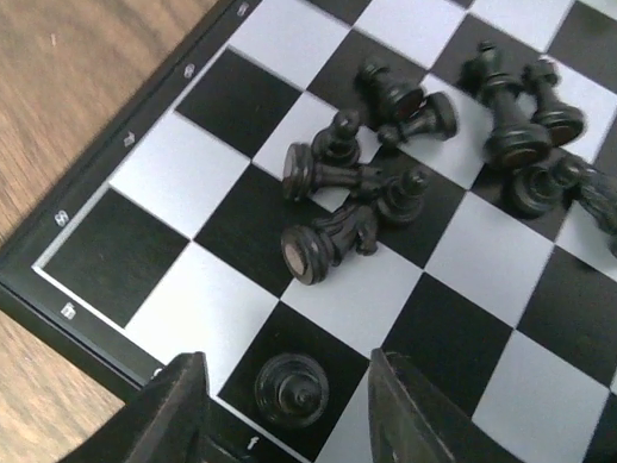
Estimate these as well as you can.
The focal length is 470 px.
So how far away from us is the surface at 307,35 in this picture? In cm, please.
16.2 centimeters.
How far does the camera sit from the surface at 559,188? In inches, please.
5.7 inches.
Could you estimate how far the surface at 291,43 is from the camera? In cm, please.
16.0 centimeters.
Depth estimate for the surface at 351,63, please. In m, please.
0.161 meters.
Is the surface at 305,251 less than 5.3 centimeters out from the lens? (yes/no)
No.
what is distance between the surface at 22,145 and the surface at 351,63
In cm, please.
11.9 centimeters.
